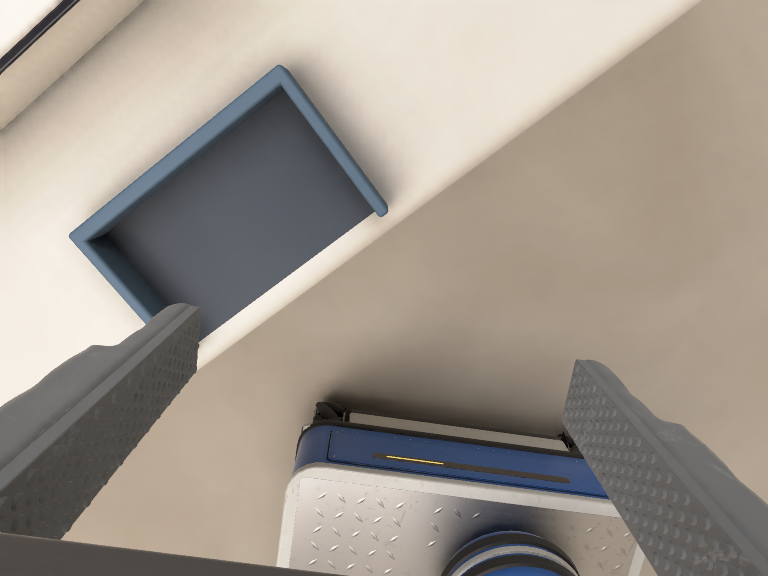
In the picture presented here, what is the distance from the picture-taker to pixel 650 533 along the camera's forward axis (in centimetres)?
14.2

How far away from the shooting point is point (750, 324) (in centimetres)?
106.9

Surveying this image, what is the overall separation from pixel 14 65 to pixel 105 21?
4.6 cm

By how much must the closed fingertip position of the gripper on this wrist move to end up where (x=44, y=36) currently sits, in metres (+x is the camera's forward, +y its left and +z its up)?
(0.043, 0.143, 0.132)

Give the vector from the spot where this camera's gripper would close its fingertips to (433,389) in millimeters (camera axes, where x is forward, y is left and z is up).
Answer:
(891, -91, -161)

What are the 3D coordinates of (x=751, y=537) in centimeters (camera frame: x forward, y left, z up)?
(11.4, -7.0, -4.8)

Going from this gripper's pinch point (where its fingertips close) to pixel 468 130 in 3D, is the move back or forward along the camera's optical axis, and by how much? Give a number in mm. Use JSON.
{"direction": "forward", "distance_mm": 97}

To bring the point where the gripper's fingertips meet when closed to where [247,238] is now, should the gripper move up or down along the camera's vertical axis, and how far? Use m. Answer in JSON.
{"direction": "up", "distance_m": 0.053}

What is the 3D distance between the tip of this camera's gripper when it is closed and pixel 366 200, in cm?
12.9

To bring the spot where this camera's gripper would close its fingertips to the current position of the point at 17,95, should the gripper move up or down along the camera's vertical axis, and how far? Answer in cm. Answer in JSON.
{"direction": "up", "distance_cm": 11.7}

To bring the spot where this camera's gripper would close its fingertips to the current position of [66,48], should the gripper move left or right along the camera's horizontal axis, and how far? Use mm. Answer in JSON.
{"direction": "left", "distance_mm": 146}

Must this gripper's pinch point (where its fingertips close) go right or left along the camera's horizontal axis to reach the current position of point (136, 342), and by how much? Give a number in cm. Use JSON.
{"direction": "left", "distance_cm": 6.8}

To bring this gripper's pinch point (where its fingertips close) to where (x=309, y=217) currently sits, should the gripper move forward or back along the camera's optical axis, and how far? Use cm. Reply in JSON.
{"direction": "forward", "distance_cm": 10.8}

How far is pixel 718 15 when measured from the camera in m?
0.939

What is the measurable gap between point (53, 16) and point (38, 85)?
59 millimetres

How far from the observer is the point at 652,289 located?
105.2 cm

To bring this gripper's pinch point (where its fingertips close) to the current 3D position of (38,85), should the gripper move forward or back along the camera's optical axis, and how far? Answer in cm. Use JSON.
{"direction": "forward", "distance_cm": 7.8}

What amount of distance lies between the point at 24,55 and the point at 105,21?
41mm

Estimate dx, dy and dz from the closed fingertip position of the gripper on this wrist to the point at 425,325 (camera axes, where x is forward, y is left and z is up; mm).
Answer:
(860, -74, -41)

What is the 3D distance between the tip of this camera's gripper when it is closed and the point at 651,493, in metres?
0.093
